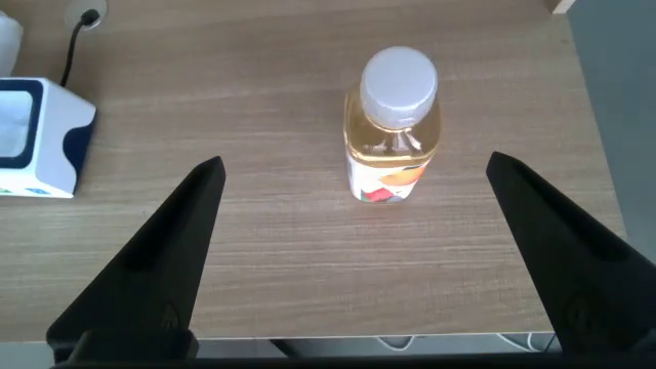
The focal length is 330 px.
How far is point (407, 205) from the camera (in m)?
0.34
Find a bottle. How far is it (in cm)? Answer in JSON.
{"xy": [395, 133], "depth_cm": 19.9}
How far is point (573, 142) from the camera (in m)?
0.35
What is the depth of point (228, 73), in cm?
39.7
